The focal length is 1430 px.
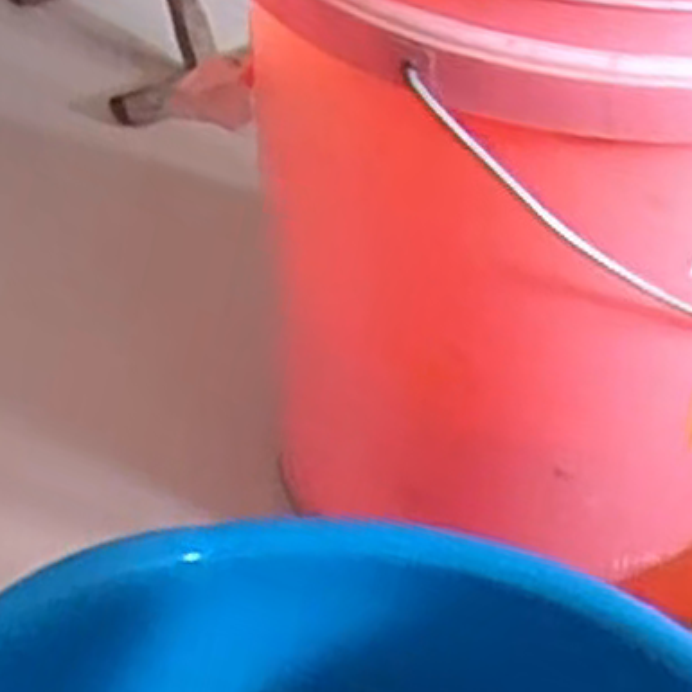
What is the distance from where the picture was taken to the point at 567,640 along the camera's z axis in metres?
0.510

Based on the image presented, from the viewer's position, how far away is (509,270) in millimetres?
508

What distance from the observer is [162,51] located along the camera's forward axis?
1.047m

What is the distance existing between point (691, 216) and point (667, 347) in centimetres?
6.8

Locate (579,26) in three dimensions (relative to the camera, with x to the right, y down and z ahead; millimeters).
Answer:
(71, -97, 430)

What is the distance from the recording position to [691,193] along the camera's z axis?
0.471 metres

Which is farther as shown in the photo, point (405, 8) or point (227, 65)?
point (227, 65)

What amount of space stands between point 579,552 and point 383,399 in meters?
0.107

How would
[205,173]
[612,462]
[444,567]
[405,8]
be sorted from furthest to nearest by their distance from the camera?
[205,173] → [612,462] → [444,567] → [405,8]

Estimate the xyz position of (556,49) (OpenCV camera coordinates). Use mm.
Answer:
(64, -91, 435)

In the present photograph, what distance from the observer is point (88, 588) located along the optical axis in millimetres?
505

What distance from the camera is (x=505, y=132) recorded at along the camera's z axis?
0.456 meters

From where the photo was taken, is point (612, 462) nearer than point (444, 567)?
No

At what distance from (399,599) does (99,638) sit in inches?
4.24

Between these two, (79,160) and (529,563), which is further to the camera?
(79,160)

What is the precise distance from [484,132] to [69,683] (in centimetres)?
24.3

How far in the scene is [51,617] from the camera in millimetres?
499

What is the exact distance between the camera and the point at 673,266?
19.81 inches

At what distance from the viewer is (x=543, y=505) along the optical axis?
0.600m

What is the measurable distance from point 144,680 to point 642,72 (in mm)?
281

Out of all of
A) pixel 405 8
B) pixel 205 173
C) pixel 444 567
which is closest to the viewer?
pixel 405 8

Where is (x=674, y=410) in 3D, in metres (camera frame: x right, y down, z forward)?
(0.126, 0.024, 0.560)
